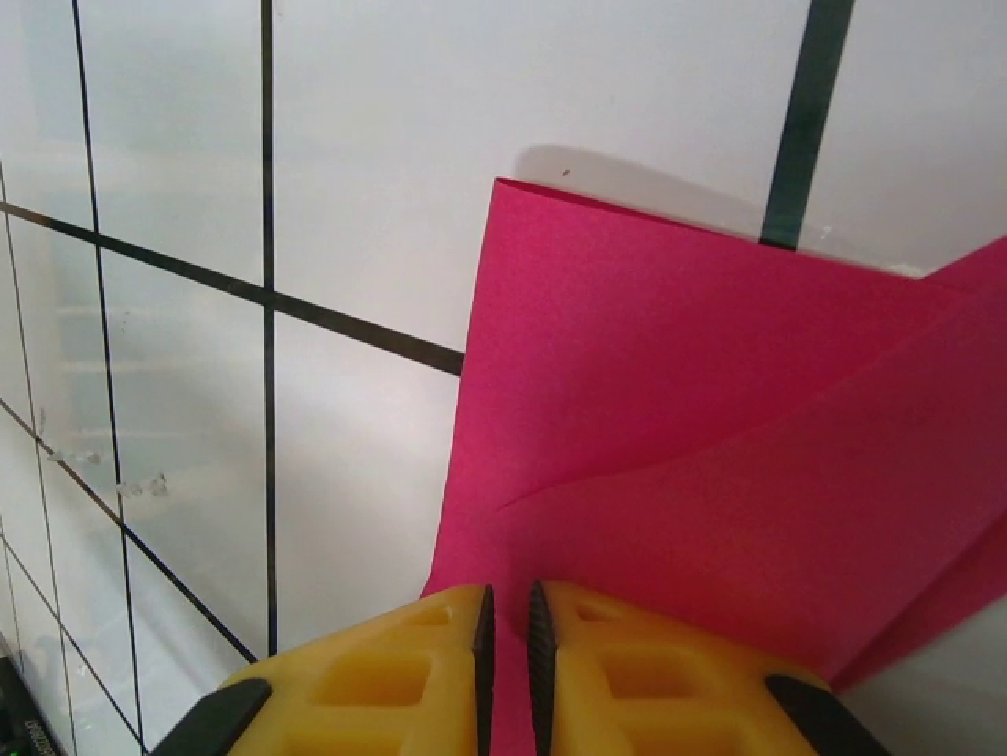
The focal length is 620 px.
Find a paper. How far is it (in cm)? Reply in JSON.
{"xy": [740, 437], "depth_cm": 6.9}
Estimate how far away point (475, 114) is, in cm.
8.7
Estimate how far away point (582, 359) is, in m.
0.081
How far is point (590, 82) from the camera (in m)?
0.075
